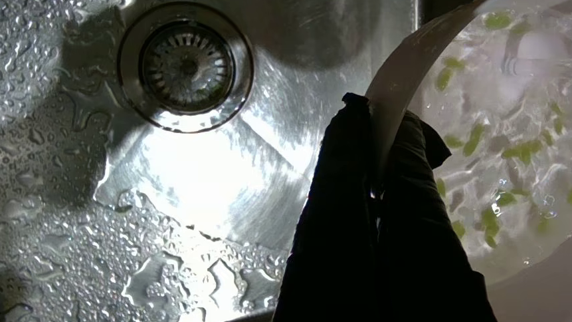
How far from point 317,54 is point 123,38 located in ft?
0.57

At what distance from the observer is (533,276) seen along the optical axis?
0.18 metres

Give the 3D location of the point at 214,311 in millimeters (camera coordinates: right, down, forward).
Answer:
(-73, 157, 464)

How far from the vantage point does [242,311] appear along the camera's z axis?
1.545 ft

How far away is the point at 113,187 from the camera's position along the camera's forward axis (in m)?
0.41

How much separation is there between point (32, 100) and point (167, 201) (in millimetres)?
139

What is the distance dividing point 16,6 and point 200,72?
14.6cm

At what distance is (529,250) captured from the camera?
18.1cm

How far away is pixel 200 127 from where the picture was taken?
0.41 m

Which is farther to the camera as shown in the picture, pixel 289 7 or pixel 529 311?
pixel 289 7

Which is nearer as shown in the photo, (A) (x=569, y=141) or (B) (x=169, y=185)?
(A) (x=569, y=141)

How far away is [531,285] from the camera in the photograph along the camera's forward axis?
17.5cm

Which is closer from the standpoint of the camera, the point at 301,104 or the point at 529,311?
the point at 529,311

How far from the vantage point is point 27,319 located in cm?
42.5

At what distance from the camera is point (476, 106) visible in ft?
0.55

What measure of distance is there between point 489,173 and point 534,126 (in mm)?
26

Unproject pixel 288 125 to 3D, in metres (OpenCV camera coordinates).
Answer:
(0.004, -0.036, 0.434)

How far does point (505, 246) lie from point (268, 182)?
285 mm

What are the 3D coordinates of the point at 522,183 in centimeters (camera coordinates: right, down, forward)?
(10.1, 1.0, 17.6)

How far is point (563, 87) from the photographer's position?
162mm

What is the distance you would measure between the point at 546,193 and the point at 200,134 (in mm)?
310
